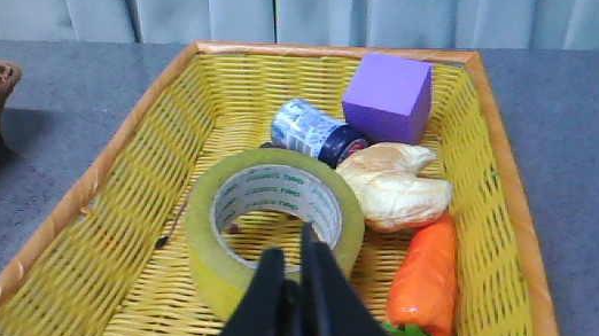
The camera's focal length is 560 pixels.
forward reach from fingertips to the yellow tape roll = 29.8 centimetres
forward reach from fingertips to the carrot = 18.2 centimetres
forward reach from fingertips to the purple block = 35.6 centimetres
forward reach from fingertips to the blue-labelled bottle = 34.7 centimetres
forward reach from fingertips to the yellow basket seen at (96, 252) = 22.6 centimetres
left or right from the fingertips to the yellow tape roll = Left
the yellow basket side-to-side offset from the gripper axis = Left: 13.0 centimetres
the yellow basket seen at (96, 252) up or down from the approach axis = Down
